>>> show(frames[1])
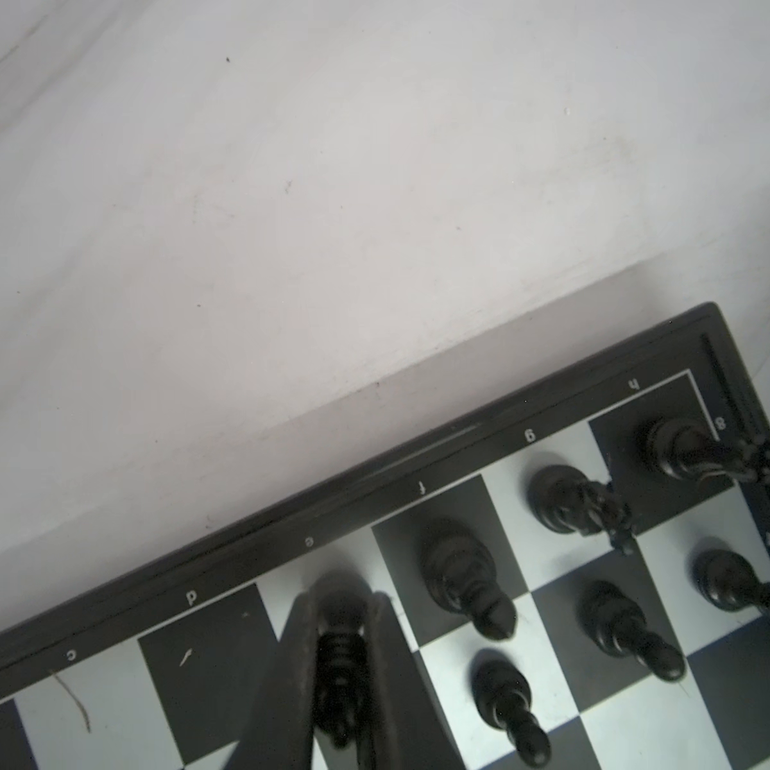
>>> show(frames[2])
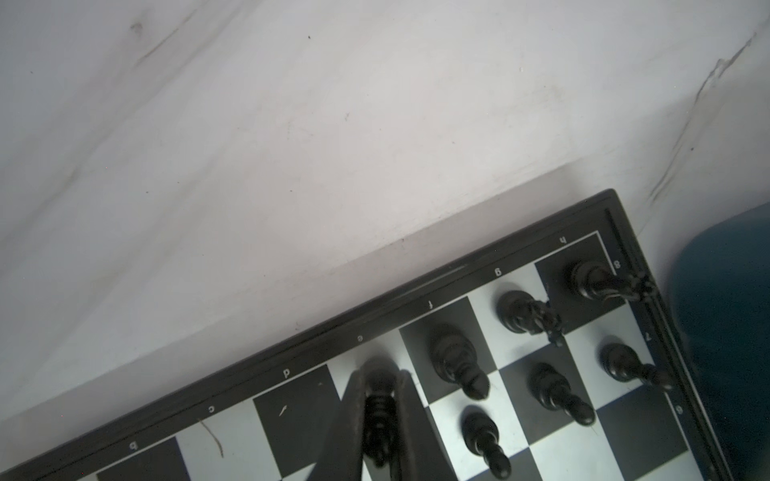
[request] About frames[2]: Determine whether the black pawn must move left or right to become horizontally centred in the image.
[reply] left
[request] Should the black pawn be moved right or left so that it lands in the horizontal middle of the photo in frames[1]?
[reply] left
